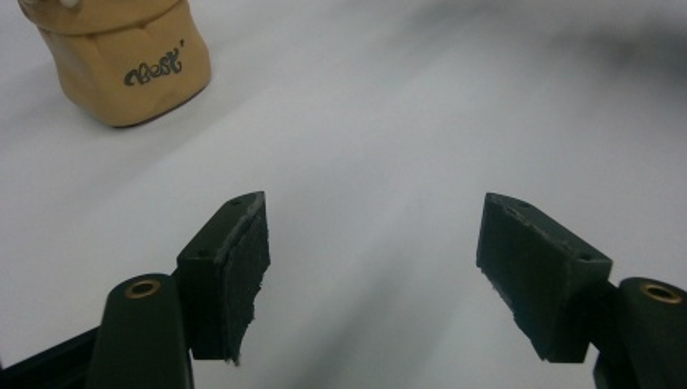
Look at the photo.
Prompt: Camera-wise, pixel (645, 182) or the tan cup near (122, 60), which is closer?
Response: The tan cup near (122, 60)

